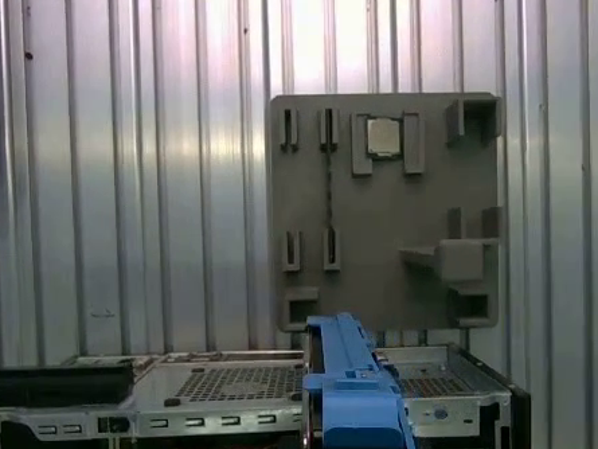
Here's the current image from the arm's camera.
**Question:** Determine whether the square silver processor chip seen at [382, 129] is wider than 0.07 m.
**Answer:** no

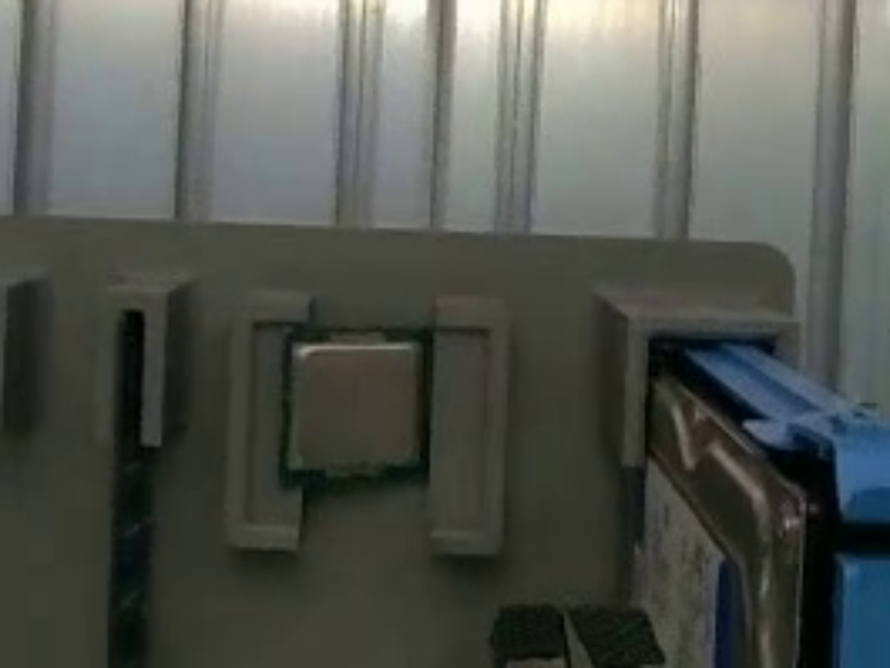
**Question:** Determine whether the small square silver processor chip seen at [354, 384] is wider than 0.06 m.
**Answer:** no

